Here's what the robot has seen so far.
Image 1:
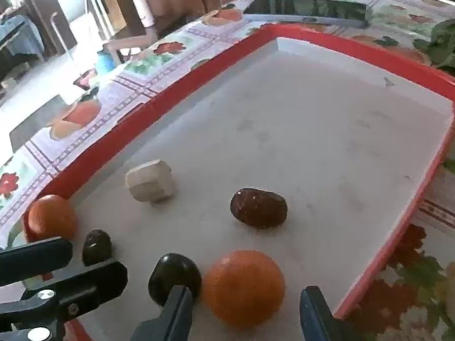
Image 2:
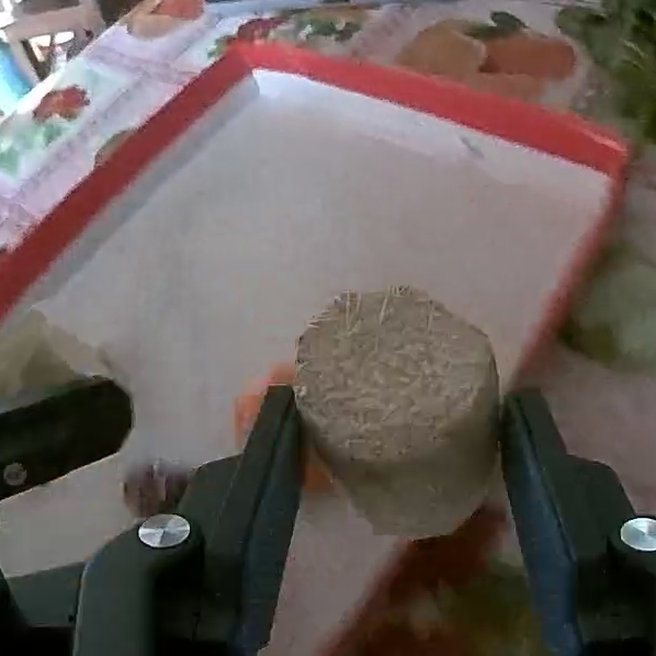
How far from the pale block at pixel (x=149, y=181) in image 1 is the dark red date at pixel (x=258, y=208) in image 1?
71 mm.
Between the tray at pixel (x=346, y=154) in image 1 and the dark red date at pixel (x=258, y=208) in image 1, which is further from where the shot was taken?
The tray.
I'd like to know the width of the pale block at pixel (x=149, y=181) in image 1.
30 mm.
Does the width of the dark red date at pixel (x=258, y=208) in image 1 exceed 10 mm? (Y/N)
Y.
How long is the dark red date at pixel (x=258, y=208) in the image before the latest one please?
33 mm.
